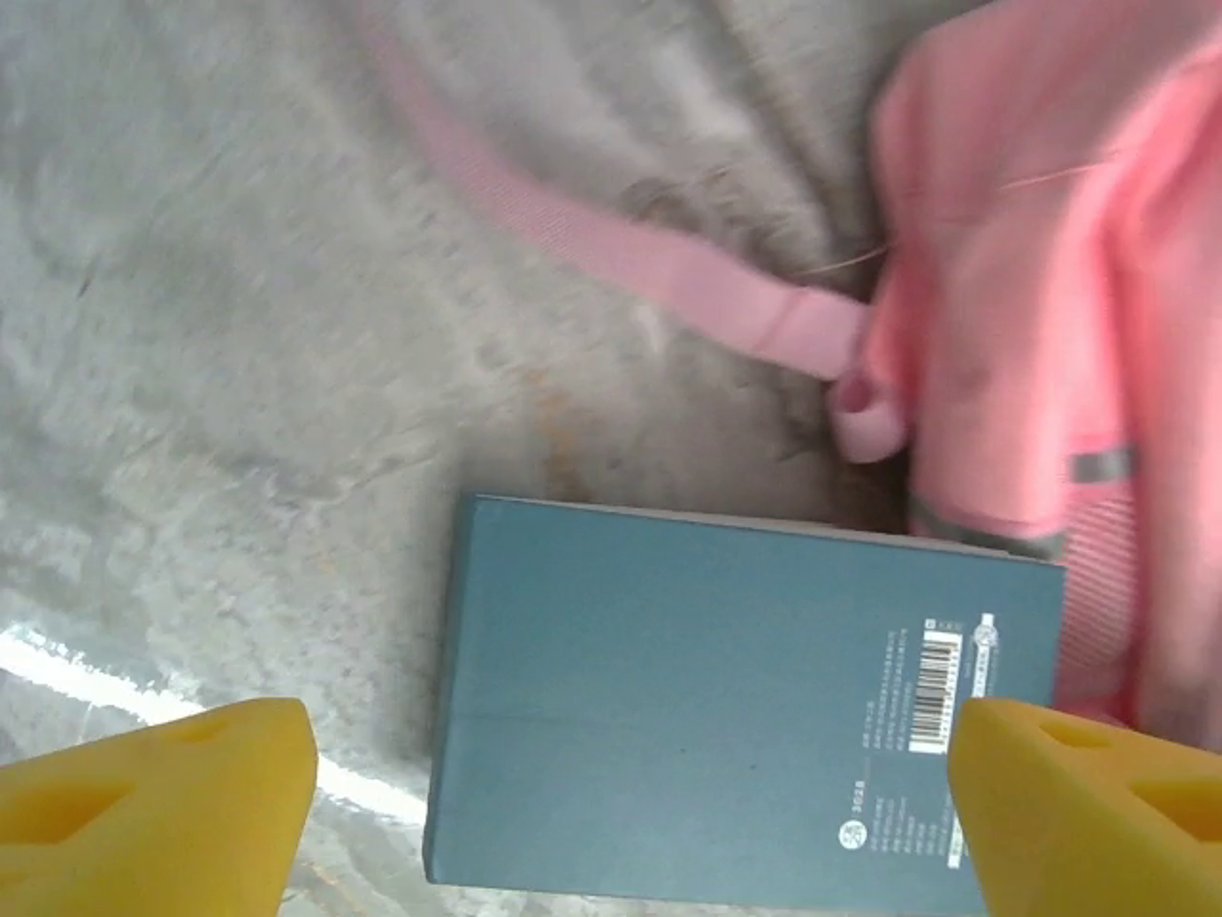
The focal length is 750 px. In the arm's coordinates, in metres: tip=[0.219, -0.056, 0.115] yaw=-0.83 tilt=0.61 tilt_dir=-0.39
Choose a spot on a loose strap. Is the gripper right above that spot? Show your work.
Loose strap: pixel (631, 258)
Where the gripper would land: (393, 528)
Offset right in the picture ≈ 0.067 m
Offset up in the picture ≈ 0.066 m
Picture right, in the arm's axes = (cos(yaw), sin(yaw)) = (cos(-0.83), sin(-0.83)) = (0.675, -0.738)
Picture up, in the arm's axes = (-sin(yaw), cos(yaw)) = (0.738, 0.675)
Move = offset right · picture right + offset up · picture up = 0.067 · (0.675, -0.738) + 0.066 · (0.738, 0.675) = (0.094, -0.005) m
Goal = tip + move = (0.219, -0.056) + (0.094, -0.005) = (0.313, -0.061) m
Distance to move = √(0.094² + (-0.005)²) = 0.094 m
Lined up (within 0.02 m)? 0.094 ≥ 0.02, so no
